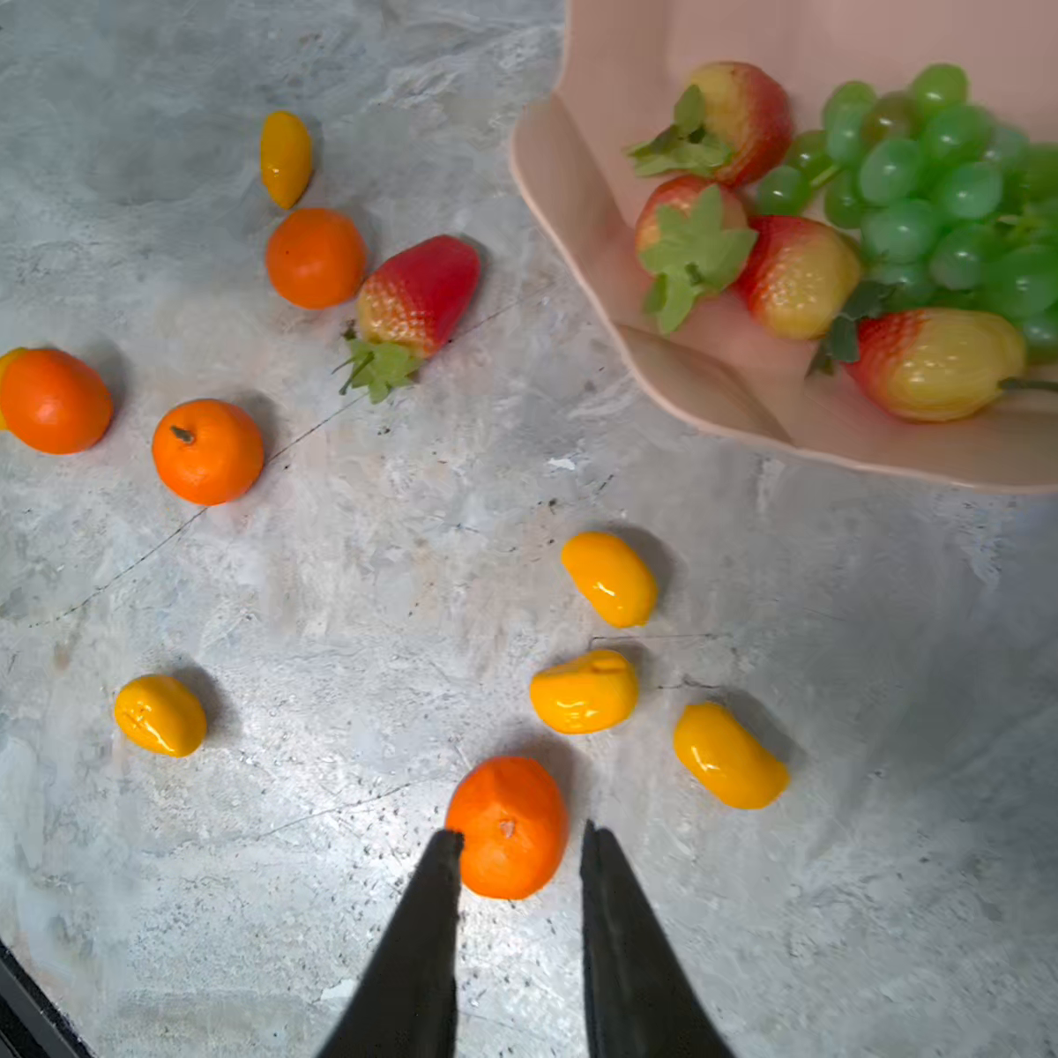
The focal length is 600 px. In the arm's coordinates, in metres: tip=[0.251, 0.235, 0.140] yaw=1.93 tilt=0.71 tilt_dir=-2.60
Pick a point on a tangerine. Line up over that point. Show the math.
Tangerine: pixel (508, 813)
Spot straight below the gripper: (566, 753)
Error right in the image ≈ -0.017 m
Error up in the image ≈ -0.015 m
Image right, in the arm's axes = (cos(yaw), sin(yaw)) = (cos(1.93), sin(1.93)) = (-0.352, 0.936)
Image up, in the arm's axes = (-sin(yaw), cos(yaw)) = (-0.936, -0.352)
Move = error right · image right + error up · image up = -0.017 · (-0.352, 0.936) + (-0.015) · (-0.936, -0.352) = (0.020, -0.011) m
Goal = tip + move = (0.251, 0.235) + (0.020, -0.011) = (0.271, 0.224) m
Length of the move = √(0.020² + (-0.011)²) = 0.023 m
Lined up before the move (within 0.02 m)? 0.023 ≥ 0.02, so no
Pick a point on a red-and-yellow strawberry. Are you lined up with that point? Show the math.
Red-and-yellow strawberry: pixel (802, 273)
Spot straight below the gripper: (566, 753)
Error right in the image ≈ 0.086 m
Error up in the image ≈ 0.155 m
Image right, in the arm's axes = (cos(yaw), sin(yaw)) = (cos(1.93), sin(1.93)) = (-0.352, 0.936)
Image up, in the arm's axes = (-sin(yaw), cos(yaw)) = (-0.936, -0.352)
Move = error right · image right + error up · image up = 0.086 · (-0.352, 0.936) + 0.155 · (-0.936, -0.352) = (-0.175, 0.026) m
Goal = tip + move = (0.251, 0.235) + (-0.175, 0.026) = (0.076, 0.261) m
Length of the move = √((-0.175)² + 0.026²) = 0.177 m
Lined up (within 0.02 m)? 0.177 ≥ 0.02, so no
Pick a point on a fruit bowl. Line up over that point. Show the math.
Fruit bowl: pixel (1054, 60)
Spot straight below the gripper: (566, 753)
Error right in the image ≈ 0.187 m
Error up in the image ≈ 0.239 m
Image right, in the arm's axes = (cos(yaw), sin(yaw)) = (cos(1.93), sin(1.93)) = (-0.352, 0.936)
Image up, in the arm's axes = (-sin(yaw), cos(yaw)) = (-0.936, -0.352)
Move = error right · image right + error up · image up = 0.187 · (-0.352, 0.936) + 0.239 · (-0.936, -0.352) = (-0.290, 0.091) m
Goal = tip + move = (0.251, 0.235) + (-0.290, 0.091) = (-0.039, 0.326) m
Length of the move = √((-0.290)² + 0.091²) = 0.304 m
Lined up before the move (within 0.02 m)? 0.304 ≥ 0.02, so no
